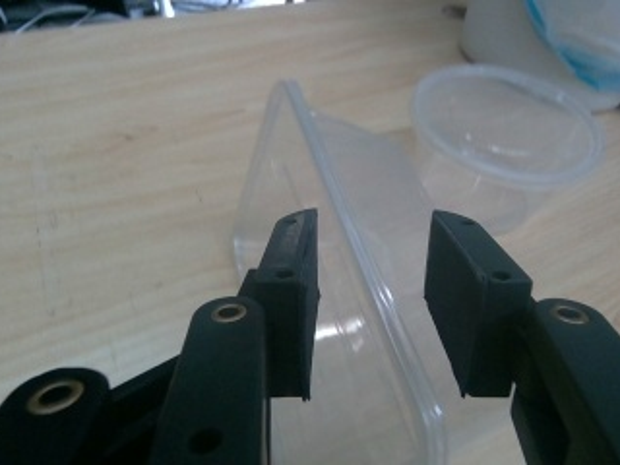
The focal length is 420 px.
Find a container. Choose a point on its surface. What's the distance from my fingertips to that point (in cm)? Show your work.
Where the fingertips would meet: pixel (373, 257), depth ≈ 11.2 cm
Container: pixel (510, 140), depth ≈ 29.2 cm
Ahead = object depth − fingertip depth = 29.2 − 11.2 = 18.0 cm
Right of the fingertips ≈ 11.3 cm
Down from the fingertips ≈ -7.1 cm
Total distance = √(ahead² + right² + down²) = √(18.0² + 11.3² + (-7.1)²) = 22.4 cm
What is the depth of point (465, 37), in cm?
43.4
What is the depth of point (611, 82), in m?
0.360
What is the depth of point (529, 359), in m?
0.072
